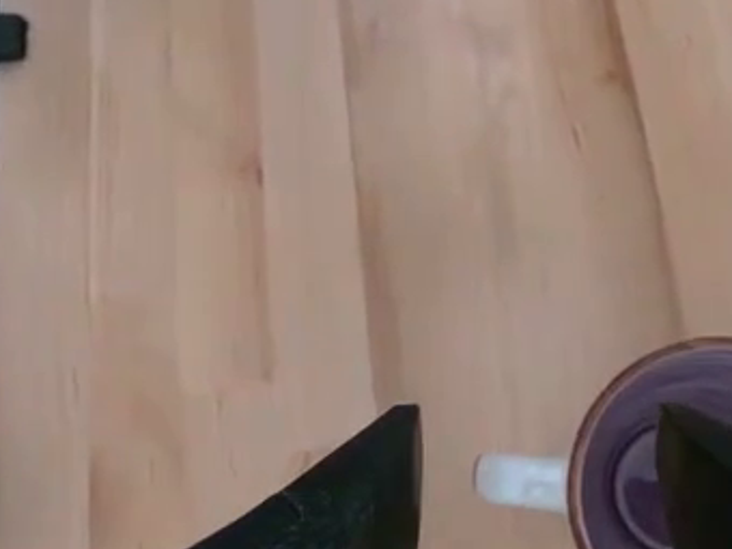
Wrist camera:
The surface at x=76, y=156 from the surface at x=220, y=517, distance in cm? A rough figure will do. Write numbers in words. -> twenty-one centimetres
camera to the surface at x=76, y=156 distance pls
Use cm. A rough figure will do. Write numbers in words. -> forty centimetres
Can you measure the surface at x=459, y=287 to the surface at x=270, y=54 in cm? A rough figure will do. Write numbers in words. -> sixteen centimetres
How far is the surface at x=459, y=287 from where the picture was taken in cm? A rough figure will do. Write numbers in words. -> thirty-two centimetres
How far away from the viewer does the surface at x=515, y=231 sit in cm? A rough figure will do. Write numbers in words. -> thirty-two centimetres
